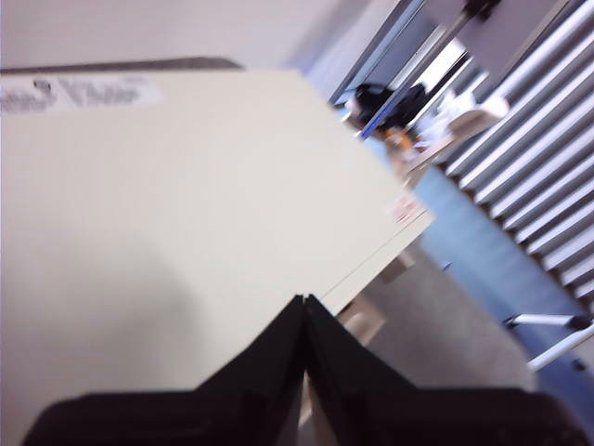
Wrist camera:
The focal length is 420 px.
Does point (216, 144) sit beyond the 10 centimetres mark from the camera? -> yes
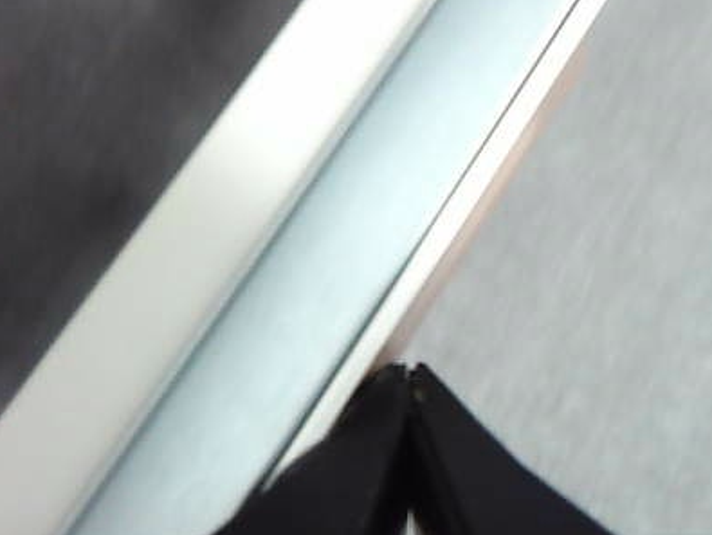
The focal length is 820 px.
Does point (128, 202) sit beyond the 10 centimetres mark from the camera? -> yes
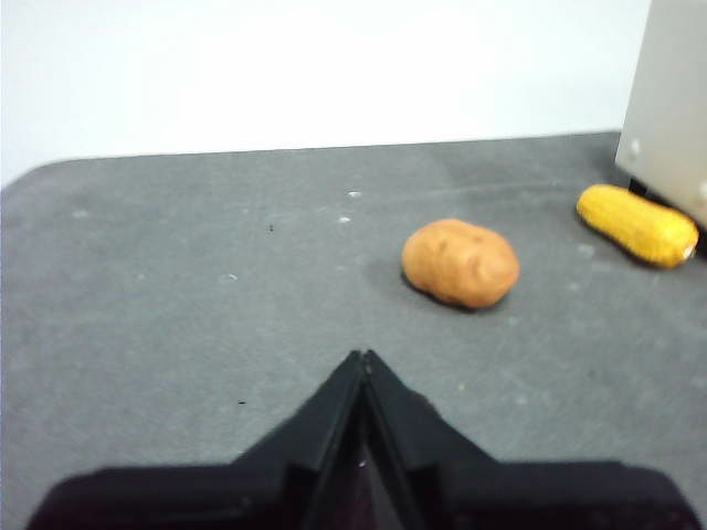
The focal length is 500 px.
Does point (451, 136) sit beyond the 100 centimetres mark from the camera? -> no
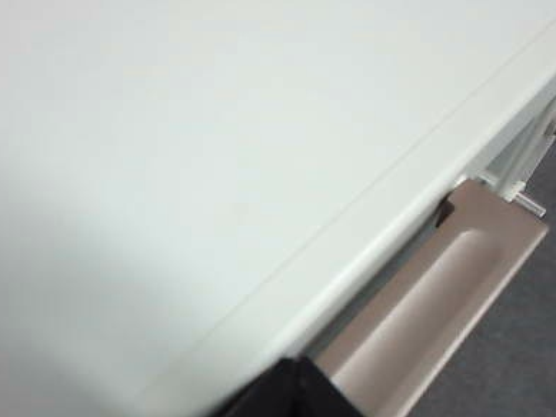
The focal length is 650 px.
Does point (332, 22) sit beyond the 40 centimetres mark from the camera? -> no
